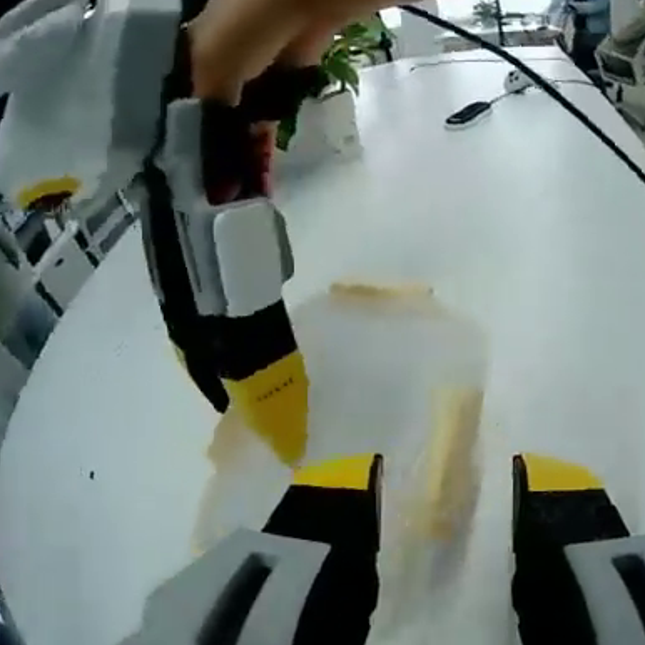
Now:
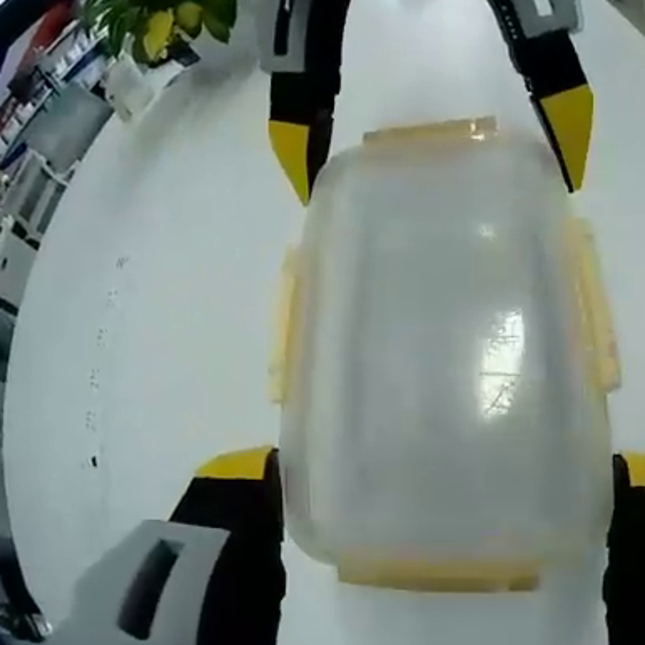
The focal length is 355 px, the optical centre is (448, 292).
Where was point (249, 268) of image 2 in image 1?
hidden
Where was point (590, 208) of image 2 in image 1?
[553, 375]
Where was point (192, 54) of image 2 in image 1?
hidden
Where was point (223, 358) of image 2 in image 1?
[216, 437]
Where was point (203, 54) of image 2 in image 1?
hidden
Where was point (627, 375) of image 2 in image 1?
hidden
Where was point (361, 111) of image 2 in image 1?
[378, 251]
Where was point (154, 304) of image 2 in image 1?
[175, 373]
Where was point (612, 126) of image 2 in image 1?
[602, 286]
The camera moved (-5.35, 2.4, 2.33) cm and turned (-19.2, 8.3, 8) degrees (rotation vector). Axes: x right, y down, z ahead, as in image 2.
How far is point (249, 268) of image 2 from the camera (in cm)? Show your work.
Match in image 1: hidden, so can't triangulate
Depth by eye ~ 22.5 cm
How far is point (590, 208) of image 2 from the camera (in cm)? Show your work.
Match in image 1: (553, 375)
Lens distortion: too large to triangulate
Depth by eye ~ 20.8 cm
